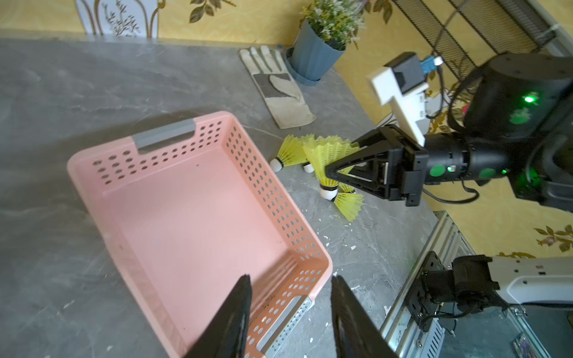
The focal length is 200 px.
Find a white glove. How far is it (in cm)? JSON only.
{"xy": [279, 90], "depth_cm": 53.9}
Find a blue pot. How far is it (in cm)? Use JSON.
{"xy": [313, 57], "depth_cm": 55.0}
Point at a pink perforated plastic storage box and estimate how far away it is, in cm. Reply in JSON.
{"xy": [200, 219], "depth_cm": 32.1}
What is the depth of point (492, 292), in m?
0.351
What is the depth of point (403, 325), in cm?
41.8
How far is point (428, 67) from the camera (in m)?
0.175
